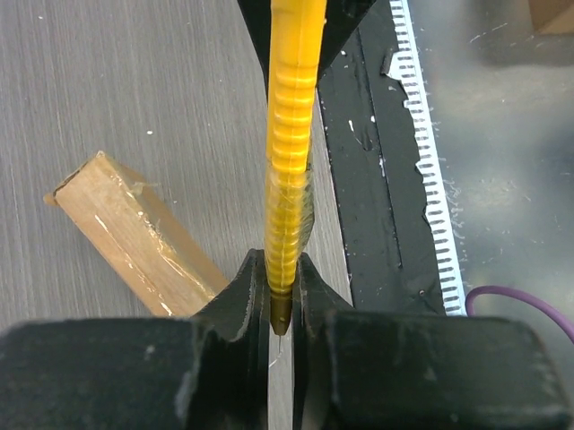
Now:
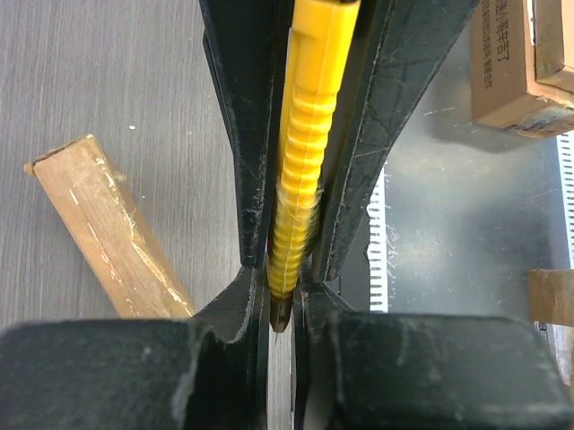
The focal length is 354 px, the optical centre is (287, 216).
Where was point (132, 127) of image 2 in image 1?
[149, 132]
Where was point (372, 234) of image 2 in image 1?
[428, 193]
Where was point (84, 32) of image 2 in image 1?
[84, 46]
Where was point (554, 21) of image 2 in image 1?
out of view
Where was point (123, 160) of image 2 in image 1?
[148, 168]
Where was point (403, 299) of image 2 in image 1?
[477, 261]
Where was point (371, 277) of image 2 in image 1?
[435, 241]
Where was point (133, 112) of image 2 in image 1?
[147, 116]
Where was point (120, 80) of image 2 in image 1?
[128, 86]
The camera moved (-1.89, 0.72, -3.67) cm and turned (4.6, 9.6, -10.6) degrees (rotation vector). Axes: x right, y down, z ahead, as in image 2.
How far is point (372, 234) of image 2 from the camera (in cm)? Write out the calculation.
Match in image 1: (428, 193)
Lens distortion: small
Without the rotation = (428, 193) rotated by (-4.6, -9.6, 10.6) degrees = (363, 242)
Disparity in x = 363 - 372 = -9 px, too small to triangulate
Depth by eye ~ 46.1 cm
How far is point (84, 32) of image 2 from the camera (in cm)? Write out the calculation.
Match in image 1: (84, 46)
Lens distortion: small
Without the rotation = (84, 46) rotated by (-4.6, -9.6, 10.6) degrees = (44, 21)
Disparity in x = 44 - 84 = -40 px
Pixels from centre = 44 - 287 = -243 px
Depth = (focal length * move right - pixels from centre * move ahead) / disparity = (354 * (-1.89) - (-243) * (-3.67)) / (-40) = (-669.06 - 891.81) / (-40) = -1560.87 / (-40) = 39.0 cm
